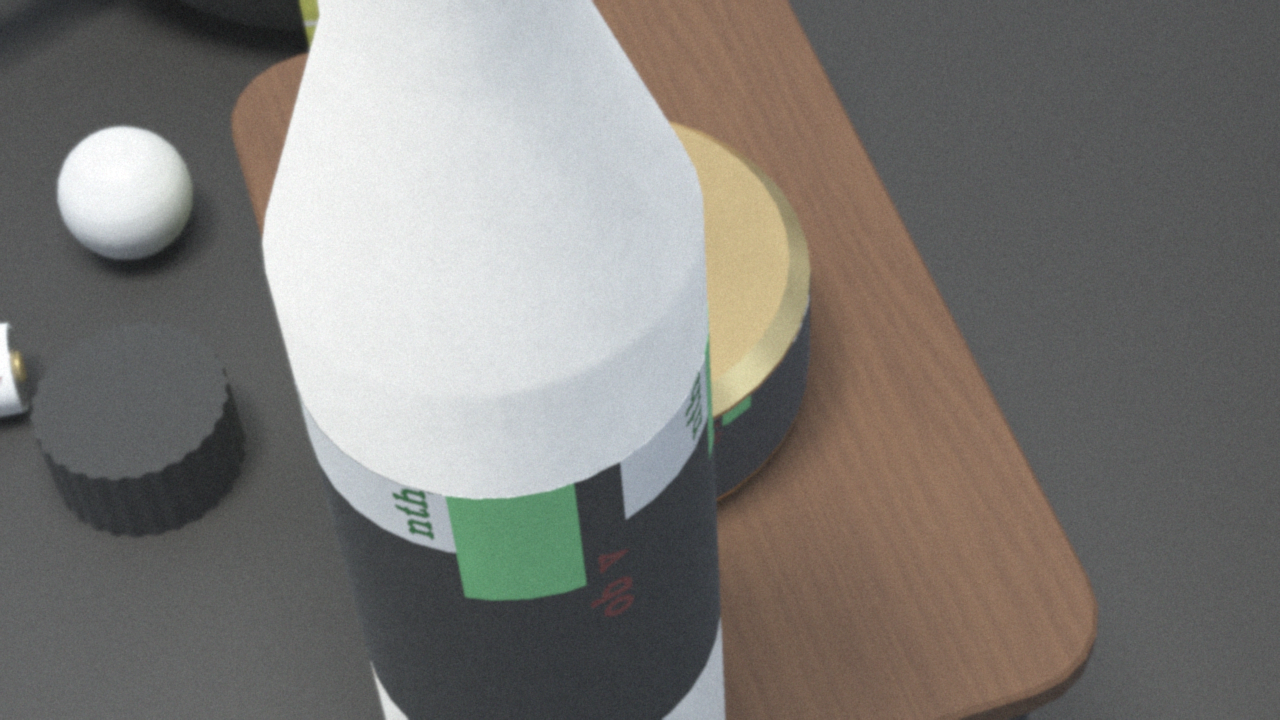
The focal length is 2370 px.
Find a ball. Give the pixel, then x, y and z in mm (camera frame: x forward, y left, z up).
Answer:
[125, 193], at (697, 151, 49)

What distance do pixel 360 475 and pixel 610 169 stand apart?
0.062 metres

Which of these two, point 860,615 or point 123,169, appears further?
point 123,169

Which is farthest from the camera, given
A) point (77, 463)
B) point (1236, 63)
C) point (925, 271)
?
point (1236, 63)

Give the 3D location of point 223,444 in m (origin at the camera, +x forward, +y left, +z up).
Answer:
(0.660, 0.116, -0.024)

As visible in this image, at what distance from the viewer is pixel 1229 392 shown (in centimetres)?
67.5

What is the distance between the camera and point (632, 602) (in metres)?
0.352

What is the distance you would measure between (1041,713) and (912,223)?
17.1 centimetres

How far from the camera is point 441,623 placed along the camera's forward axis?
0.350 metres

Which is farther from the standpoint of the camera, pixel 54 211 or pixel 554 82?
pixel 54 211

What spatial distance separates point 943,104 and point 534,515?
45.1 centimetres

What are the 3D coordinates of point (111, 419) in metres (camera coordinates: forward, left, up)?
(0.653, 0.146, -0.016)

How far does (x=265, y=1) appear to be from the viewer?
0.757 meters

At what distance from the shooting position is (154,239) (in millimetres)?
708

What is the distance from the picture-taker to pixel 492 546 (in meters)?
0.331

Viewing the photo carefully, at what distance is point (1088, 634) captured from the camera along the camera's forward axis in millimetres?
436

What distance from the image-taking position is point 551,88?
11.24 inches

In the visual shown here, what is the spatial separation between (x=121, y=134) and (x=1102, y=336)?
296 millimetres
